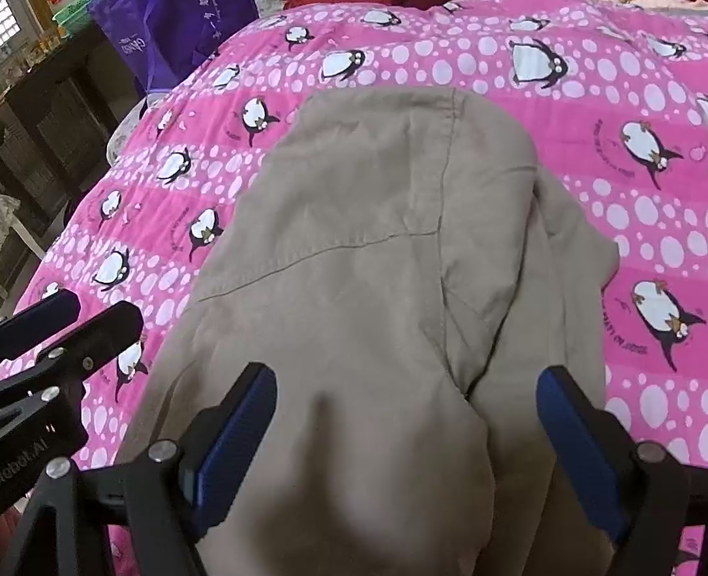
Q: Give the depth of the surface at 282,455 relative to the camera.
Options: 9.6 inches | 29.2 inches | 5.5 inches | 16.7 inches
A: 5.5 inches
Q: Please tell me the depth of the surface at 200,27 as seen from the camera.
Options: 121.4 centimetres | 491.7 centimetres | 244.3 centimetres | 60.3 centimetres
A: 60.3 centimetres
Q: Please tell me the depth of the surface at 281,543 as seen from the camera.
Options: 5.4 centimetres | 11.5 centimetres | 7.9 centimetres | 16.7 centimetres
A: 11.5 centimetres
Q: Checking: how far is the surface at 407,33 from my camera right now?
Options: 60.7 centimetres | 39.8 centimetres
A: 39.8 centimetres
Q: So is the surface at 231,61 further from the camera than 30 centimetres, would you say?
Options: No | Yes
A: Yes
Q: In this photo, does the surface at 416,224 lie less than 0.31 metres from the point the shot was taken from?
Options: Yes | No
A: Yes
